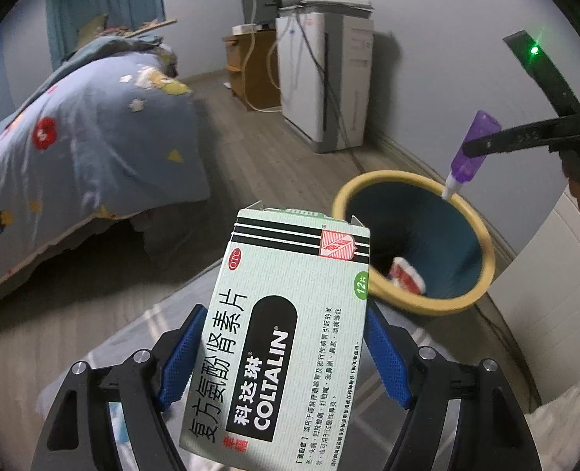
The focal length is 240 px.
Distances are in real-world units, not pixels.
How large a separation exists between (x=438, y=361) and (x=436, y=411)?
0.024 m

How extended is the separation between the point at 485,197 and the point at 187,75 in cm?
302.2

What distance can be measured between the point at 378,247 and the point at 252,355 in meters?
0.442

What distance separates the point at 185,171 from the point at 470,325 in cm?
75.5

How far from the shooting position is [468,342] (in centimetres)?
41.6

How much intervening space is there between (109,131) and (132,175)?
0.353 feet

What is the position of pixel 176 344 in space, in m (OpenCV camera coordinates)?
(-0.043, 0.041, 0.077)

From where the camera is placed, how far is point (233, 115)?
127.8cm

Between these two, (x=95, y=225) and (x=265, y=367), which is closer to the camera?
(x=265, y=367)

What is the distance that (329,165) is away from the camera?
34.54 inches

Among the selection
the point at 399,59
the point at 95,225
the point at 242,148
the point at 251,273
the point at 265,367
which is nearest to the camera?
the point at 265,367

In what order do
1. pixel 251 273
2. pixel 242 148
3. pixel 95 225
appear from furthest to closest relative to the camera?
pixel 242 148 > pixel 95 225 > pixel 251 273

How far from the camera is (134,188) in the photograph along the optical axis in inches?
16.36

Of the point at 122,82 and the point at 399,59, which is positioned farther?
the point at 399,59

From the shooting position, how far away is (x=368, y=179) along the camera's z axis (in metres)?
0.373

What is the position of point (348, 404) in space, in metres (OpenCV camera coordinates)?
(0.024, 0.068, 0.079)

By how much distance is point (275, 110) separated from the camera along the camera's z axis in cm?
129.4

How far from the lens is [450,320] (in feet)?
1.510

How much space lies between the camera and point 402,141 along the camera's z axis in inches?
32.33

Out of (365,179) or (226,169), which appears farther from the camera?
(226,169)

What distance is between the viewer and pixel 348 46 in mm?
626

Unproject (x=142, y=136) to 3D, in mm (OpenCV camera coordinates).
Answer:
(-284, -195, 377)

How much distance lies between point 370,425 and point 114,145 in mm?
589
